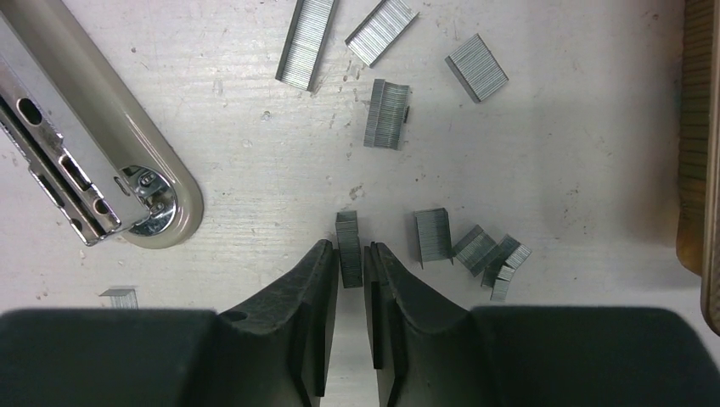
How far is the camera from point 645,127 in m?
0.14

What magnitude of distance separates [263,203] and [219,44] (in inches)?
2.46

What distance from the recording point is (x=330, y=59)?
137 millimetres

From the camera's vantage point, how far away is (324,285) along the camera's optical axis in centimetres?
11.5

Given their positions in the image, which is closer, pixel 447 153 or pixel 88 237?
pixel 88 237

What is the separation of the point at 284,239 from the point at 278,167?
3.0cm

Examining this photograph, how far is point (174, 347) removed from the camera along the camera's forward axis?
3.1 centimetres

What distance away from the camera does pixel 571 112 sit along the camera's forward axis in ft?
0.46

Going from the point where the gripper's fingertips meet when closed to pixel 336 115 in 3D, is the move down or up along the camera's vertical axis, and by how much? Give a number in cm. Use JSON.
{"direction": "up", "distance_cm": 5.2}

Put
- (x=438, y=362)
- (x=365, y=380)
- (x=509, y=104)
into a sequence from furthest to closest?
(x=365, y=380)
(x=509, y=104)
(x=438, y=362)

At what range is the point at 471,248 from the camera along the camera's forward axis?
15.0 centimetres

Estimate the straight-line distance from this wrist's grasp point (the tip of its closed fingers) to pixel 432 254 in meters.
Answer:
0.03

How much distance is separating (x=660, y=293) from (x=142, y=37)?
233mm

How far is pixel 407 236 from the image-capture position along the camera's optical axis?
152 mm

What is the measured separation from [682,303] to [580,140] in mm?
86

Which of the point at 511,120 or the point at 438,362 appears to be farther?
the point at 511,120

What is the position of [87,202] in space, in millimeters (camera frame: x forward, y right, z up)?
(122, -90, 0)

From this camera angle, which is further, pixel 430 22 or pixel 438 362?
pixel 430 22

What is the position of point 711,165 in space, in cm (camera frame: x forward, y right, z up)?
(9.6, 9.3, 1.0)

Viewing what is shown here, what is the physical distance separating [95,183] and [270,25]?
0.08m

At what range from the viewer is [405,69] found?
13.7cm

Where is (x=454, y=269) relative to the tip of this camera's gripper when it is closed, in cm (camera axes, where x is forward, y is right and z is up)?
(0.5, 4.4, -1.0)

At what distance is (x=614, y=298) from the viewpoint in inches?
6.09

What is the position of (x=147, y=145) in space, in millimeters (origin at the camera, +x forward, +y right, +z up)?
(140, -81, 22)

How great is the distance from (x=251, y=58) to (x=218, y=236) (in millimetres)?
72

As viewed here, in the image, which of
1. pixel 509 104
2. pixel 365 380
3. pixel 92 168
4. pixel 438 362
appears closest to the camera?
pixel 438 362

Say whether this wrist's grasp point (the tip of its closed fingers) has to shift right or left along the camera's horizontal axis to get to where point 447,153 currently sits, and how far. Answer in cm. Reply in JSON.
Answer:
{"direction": "right", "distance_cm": 3.8}
